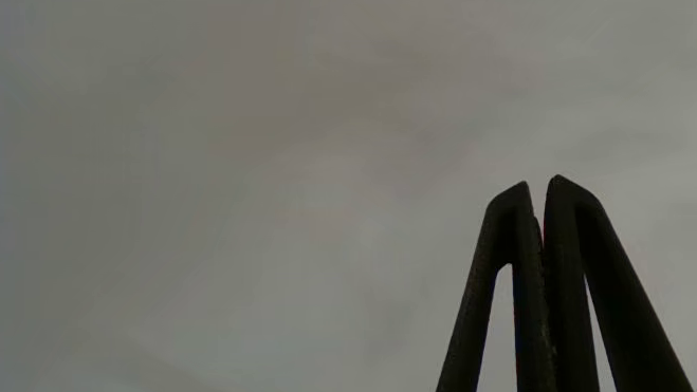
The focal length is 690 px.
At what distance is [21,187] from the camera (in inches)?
6.76

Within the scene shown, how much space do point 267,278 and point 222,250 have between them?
0.013 m

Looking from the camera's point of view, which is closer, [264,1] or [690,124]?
[264,1]

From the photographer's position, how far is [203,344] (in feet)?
0.607

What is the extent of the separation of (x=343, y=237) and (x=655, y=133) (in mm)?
123

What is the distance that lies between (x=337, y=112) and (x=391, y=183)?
2.4cm

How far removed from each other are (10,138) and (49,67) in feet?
0.060

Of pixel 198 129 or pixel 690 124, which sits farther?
pixel 690 124

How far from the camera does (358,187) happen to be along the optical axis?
0.635 feet

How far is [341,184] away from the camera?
7.56 inches

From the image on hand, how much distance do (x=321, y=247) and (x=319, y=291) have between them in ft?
0.039

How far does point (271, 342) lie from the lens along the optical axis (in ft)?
0.621

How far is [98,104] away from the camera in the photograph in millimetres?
174

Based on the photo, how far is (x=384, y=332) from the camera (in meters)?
0.197

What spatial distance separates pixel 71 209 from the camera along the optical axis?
17.4 centimetres

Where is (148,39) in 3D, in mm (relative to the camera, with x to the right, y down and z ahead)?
(-46, -37, 178)

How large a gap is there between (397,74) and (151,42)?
2.49 inches

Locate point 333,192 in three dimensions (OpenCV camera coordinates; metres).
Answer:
(-0.003, -0.001, 0.191)

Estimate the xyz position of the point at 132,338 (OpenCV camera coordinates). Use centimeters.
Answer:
(-5.2, 3.6, 18.1)

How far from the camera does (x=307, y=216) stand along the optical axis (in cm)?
18.9
